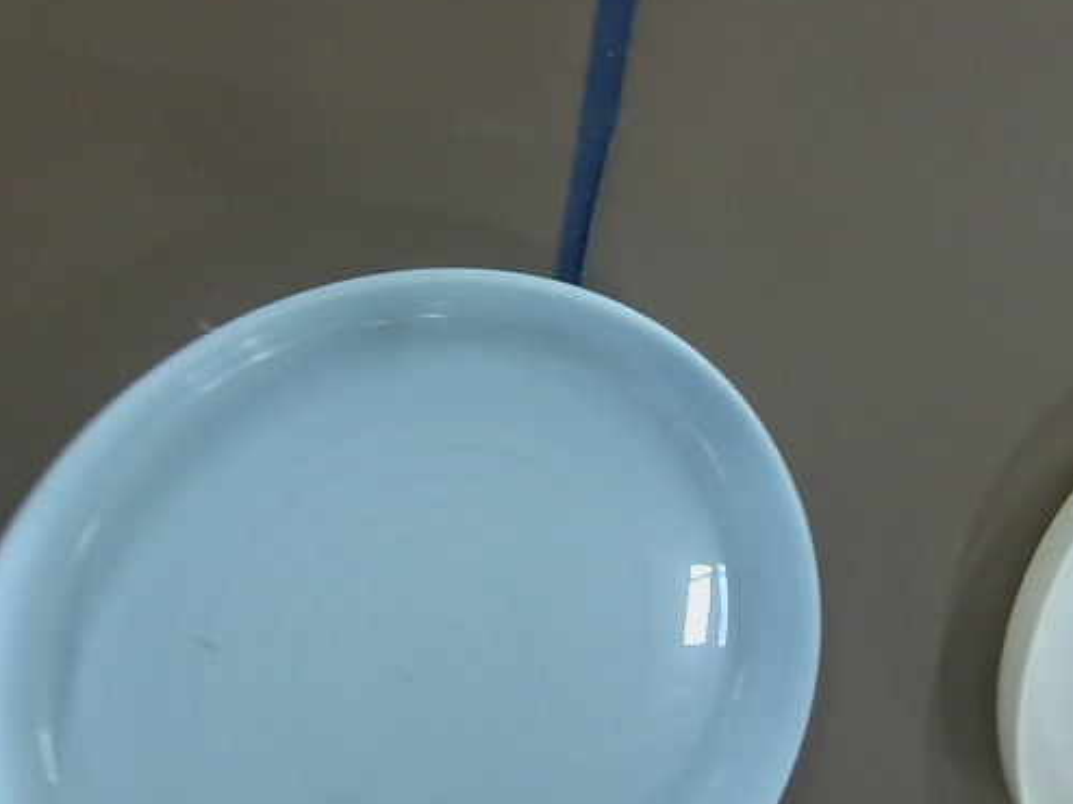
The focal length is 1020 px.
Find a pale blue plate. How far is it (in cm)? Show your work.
Pixel: (439, 544)
Edges: (1, 545), (811, 545)
Size in the image = 811 - 1 = 810 px
True size ≈ 17.4 cm
Distance = focal length · true size / size in the image = 1020 · 17.4 / 810 = 21.9 cm
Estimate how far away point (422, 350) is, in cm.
22.1
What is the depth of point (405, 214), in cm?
22.9
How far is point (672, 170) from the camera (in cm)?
24.8
